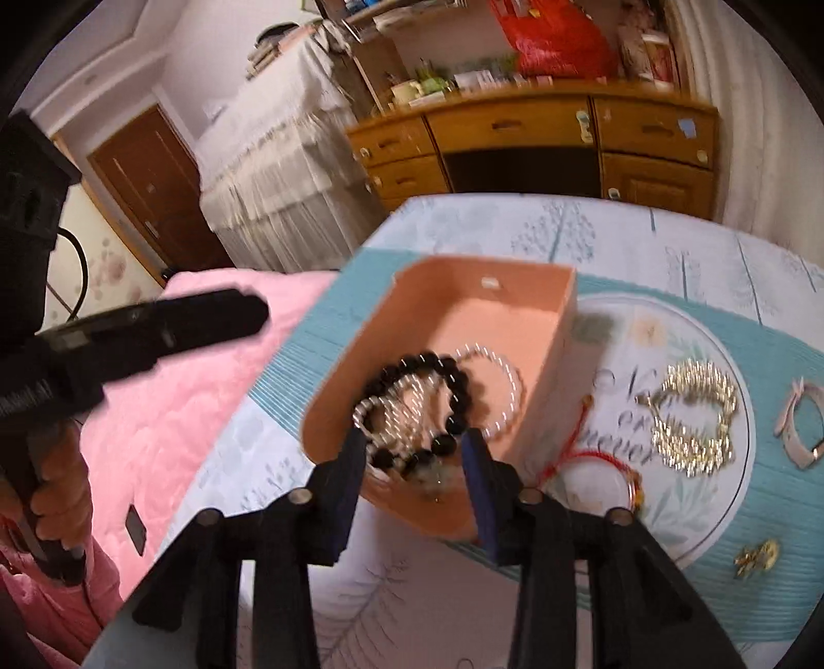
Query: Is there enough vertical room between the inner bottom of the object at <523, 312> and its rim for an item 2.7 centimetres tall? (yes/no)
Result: yes
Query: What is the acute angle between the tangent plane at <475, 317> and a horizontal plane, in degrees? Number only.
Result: 2
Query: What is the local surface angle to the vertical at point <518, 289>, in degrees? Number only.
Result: 4
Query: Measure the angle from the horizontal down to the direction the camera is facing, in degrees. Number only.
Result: 44
